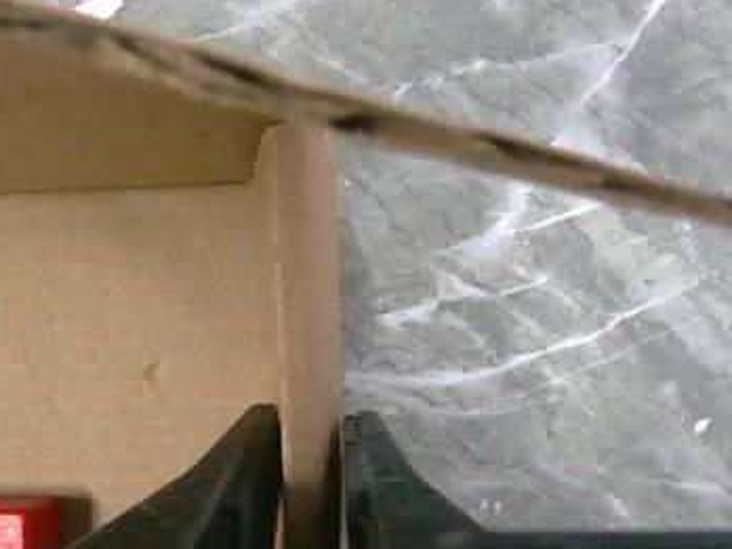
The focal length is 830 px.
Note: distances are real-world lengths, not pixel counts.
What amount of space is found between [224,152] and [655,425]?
100 millimetres

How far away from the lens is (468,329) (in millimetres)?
169

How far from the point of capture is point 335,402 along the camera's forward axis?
142 mm

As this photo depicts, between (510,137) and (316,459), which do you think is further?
(510,137)

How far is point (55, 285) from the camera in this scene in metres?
0.170

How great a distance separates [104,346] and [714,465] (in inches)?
4.97

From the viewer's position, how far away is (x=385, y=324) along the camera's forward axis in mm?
169

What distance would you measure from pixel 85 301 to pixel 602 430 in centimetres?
10.9

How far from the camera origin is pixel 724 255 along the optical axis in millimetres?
169

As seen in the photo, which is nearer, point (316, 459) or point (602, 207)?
point (316, 459)

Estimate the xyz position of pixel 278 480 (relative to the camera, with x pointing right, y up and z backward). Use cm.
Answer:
(-1.4, -3.3, -13.1)

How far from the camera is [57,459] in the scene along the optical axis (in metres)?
0.167

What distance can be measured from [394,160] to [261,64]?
0.034 metres

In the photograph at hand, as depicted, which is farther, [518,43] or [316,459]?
[518,43]

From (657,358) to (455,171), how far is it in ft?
0.183

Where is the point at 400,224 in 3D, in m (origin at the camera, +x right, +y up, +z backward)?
(0.007, 0.010, -0.171)

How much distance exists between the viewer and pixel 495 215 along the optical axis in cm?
17.1

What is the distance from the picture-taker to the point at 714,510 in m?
0.164

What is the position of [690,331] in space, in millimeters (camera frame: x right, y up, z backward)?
(65, -12, -168)

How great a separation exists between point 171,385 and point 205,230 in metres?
0.033

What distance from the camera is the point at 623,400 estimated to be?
0.167 meters
